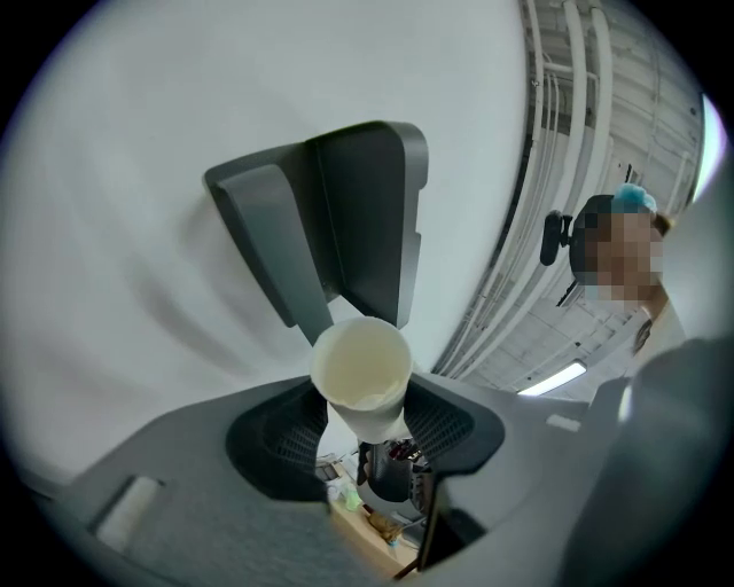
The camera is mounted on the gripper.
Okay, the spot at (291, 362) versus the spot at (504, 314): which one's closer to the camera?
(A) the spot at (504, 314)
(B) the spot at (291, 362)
(B) the spot at (291, 362)

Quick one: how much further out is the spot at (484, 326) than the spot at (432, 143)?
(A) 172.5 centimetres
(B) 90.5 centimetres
(A) 172.5 centimetres

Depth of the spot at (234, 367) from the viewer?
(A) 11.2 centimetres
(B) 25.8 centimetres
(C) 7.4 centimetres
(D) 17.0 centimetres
(D) 17.0 centimetres

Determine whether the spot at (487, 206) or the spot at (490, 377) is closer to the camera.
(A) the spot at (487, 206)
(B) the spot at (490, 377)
(A) the spot at (487, 206)

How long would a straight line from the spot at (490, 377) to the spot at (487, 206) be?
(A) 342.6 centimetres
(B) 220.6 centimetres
(A) 342.6 centimetres

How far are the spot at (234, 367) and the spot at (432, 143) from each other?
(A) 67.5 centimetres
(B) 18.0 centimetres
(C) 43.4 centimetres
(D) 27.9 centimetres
(C) 43.4 centimetres

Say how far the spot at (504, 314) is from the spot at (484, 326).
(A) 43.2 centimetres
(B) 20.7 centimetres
(A) 43.2 centimetres

